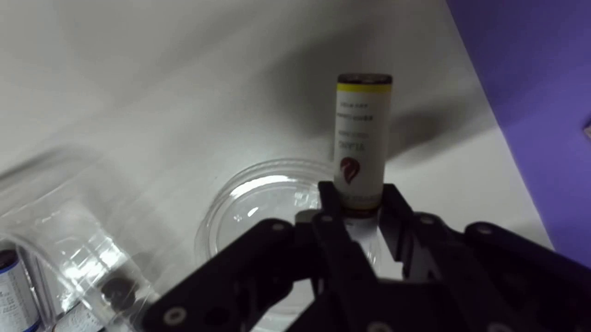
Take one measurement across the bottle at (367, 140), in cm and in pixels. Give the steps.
Real size ≈ 2.3 cm
Opposite edges: (334, 139), (387, 142)
Apparent size = sqrt((387 - 334)^2 + (142 - 139)^2) = 53 px
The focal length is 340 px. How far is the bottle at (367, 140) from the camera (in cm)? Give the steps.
Depth = focal length * real size / apparent size = 340 * 2.3 / 53 = 14.8 cm
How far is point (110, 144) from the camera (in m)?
0.21
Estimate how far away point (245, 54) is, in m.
0.19
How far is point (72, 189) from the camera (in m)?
0.23
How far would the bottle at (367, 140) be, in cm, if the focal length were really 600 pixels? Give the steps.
Depth = focal length * real size / apparent size = 600 * 2.3 / 53 = 26.0 cm
